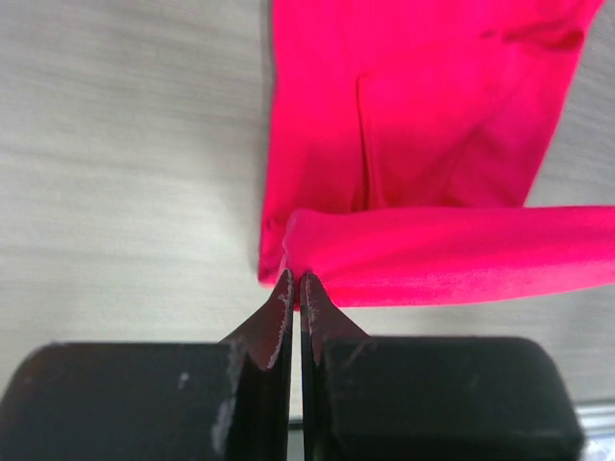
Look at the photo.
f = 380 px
Depth comparison of point (246, 140) and point (502, 349): the farther is point (246, 140).
Checking point (302, 148) against point (535, 152), the one with less depth is point (302, 148).
Point (547, 135) appears at a camera distance of 30.5 cm.
The distance between the lens and point (602, 121) is 32.3 cm.
Looking through the camera, point (143, 446) is about 2.9 cm away.
